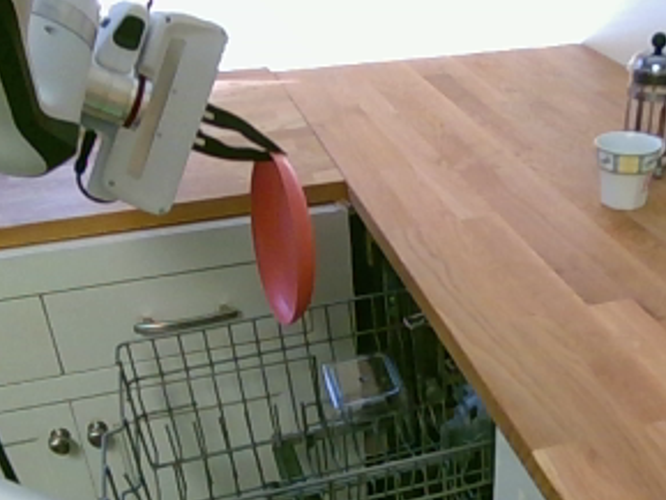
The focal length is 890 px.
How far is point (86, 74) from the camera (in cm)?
73.5
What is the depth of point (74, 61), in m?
0.719
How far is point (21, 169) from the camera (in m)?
0.718
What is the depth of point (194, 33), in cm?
86.7
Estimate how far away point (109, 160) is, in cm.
87.2
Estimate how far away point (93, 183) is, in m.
0.885
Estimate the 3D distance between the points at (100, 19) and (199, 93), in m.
0.149
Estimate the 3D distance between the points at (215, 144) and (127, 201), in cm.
10.8
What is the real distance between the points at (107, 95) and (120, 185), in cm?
9.5
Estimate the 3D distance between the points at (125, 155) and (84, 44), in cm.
16.1
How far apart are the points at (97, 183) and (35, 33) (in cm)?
20.5
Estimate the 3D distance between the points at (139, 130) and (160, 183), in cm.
5.5
